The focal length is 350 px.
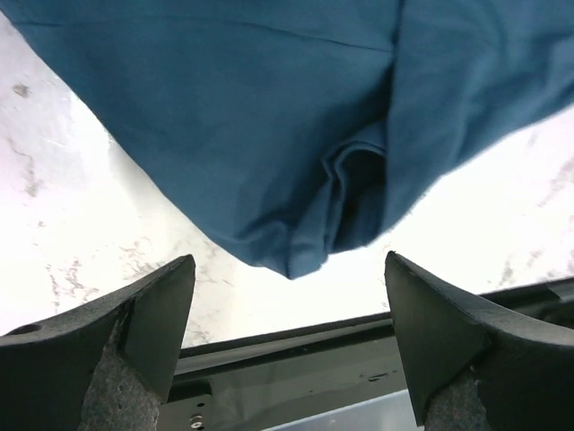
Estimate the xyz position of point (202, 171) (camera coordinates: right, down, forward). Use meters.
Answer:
(-0.046, -0.024, 0.180)

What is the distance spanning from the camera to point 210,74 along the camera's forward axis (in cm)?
15.6

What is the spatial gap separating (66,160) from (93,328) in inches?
4.62

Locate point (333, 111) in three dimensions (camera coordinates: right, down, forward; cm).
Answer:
(2.2, -5.6, 18.5)

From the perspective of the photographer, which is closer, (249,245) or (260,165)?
(260,165)

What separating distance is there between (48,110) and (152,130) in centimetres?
4.1

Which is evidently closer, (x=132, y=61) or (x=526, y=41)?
(x=132, y=61)

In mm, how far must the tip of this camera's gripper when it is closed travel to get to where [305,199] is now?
65

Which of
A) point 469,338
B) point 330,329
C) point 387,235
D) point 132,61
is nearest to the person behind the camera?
point 469,338

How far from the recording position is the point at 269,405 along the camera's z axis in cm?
34.5

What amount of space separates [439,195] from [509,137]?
62mm

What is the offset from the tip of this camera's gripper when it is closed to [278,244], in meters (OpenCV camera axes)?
(-0.006, -0.002, 0.059)

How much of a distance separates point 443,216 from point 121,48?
238 millimetres

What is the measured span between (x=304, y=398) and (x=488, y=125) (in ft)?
0.996

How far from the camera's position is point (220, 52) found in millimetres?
152

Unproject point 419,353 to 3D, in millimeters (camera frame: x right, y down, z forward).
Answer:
(40, 42, 109)

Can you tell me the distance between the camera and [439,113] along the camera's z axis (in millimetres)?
189

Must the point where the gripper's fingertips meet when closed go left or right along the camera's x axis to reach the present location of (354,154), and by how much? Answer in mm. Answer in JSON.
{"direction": "right", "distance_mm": 36}

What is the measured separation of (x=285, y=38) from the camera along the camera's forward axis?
156 mm

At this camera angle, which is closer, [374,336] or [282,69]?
[282,69]

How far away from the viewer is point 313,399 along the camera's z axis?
36.8 cm

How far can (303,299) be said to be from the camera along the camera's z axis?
10.85 inches

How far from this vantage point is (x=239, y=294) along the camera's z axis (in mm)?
248

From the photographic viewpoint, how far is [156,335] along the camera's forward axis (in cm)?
10.7

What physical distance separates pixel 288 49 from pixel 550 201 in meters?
0.281

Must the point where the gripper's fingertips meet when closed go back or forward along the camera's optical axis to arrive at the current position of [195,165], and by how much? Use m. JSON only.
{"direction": "forward", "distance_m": 0.028}

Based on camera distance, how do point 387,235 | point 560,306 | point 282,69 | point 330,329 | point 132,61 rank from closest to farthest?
point 132,61 < point 282,69 < point 387,235 < point 330,329 < point 560,306
